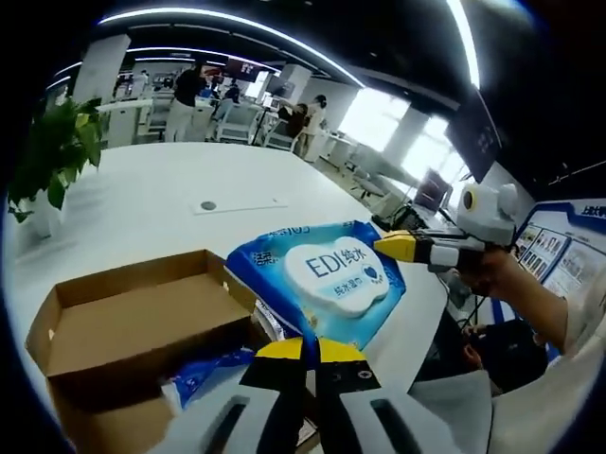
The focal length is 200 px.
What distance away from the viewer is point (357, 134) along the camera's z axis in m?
4.35

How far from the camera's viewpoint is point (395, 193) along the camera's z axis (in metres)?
2.02

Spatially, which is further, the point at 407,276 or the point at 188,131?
the point at 188,131

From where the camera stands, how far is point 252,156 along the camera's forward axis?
838mm

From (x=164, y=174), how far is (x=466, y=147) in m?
1.20

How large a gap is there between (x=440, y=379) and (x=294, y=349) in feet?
1.24

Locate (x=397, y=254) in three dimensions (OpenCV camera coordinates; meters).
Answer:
(0.094, 0.009, 0.209)

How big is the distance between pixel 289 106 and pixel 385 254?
9.034 feet

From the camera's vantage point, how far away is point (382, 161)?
4.01 meters

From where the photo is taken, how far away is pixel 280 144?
2.66 m

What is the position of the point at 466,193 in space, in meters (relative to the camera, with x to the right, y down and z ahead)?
(0.187, -0.065, 0.183)

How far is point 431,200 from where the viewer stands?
0.98 m

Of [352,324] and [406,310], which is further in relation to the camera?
[406,310]

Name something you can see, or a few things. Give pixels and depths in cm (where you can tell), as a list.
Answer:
- blue wipes pack (327, 279): 14.2 cm
- open shoe box (124, 322)

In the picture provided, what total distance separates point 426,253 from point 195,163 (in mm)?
744

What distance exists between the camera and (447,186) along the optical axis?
3.134 feet

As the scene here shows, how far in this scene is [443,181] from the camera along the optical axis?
91.3 centimetres

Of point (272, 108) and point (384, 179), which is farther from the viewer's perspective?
point (272, 108)
